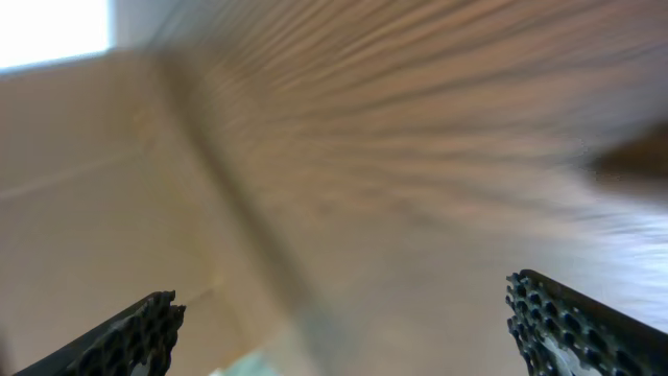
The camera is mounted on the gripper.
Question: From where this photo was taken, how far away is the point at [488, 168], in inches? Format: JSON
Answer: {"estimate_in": 5.1}

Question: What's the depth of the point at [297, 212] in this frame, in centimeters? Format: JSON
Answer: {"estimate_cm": 30.9}

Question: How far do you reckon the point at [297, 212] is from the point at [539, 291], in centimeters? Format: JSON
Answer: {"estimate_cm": 24.5}

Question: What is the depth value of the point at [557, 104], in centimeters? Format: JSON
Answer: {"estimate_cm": 10.1}

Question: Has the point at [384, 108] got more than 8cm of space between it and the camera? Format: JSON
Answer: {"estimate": true}

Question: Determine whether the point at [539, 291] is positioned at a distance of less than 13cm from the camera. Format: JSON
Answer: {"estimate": true}

